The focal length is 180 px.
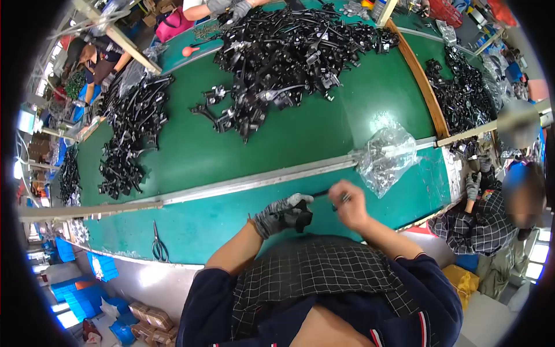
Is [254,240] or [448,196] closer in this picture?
[254,240]

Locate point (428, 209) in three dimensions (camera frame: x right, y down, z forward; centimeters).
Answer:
(56.1, 16.2, 52.9)

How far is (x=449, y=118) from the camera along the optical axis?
0.490m

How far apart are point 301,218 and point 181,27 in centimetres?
152.3

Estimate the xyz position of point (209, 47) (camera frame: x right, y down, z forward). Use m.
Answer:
(-0.380, -0.590, 0.657)

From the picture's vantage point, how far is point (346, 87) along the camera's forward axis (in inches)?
23.00

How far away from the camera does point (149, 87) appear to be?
629mm

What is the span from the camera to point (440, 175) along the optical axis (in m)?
0.536

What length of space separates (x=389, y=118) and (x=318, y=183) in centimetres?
37.0

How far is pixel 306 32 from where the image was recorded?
1.893 ft

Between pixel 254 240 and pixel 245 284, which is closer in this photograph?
pixel 245 284

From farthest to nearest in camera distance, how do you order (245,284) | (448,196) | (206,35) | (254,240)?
(206,35), (448,196), (254,240), (245,284)

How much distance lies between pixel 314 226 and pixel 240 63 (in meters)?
0.601

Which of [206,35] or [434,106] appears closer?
[434,106]

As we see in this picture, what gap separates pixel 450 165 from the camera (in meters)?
0.532

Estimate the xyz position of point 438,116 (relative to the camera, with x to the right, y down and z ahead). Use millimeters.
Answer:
(636, -220, 523)

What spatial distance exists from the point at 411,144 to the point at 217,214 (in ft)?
2.291

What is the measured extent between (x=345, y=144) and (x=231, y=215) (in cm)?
46.3

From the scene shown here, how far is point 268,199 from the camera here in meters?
0.574

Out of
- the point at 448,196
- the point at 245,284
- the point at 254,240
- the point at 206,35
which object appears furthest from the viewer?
the point at 206,35

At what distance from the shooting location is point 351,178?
0.562 m

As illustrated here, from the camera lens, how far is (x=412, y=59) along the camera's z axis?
21.03 inches

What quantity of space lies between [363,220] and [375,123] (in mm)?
415
